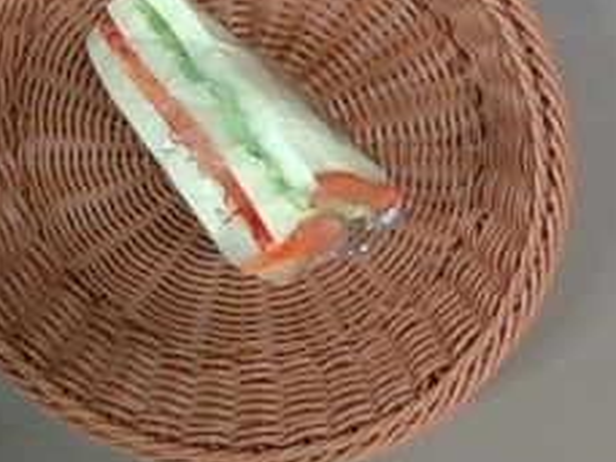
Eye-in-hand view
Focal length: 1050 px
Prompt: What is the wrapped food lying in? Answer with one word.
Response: Basket

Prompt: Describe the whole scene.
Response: A wrapped sandwich with pale bread and red and green fillings lies in a round, brown woven basket. The basket rests on a plain grey surface and is partly cut off by the edges of the photo.

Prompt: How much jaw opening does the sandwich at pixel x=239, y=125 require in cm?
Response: 5.9 cm

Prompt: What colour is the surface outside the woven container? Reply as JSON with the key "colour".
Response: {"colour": "grey"}

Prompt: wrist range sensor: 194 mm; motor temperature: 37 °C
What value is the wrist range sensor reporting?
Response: The wrist range sensor is reporting 194 mm.

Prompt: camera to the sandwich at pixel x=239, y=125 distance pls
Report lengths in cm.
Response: 40.3 cm

